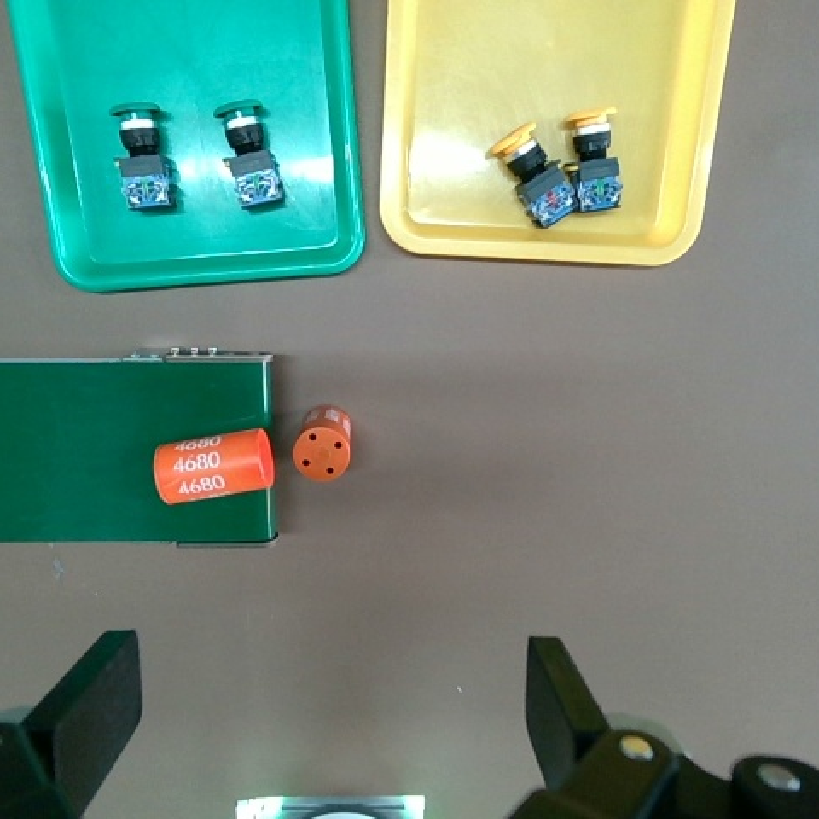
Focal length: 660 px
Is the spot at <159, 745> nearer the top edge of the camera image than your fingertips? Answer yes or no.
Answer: no
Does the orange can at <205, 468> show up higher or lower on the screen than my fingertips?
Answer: higher
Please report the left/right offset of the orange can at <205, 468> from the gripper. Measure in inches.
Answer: left 4.8 inches
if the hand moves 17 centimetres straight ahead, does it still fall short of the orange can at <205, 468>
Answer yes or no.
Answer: yes
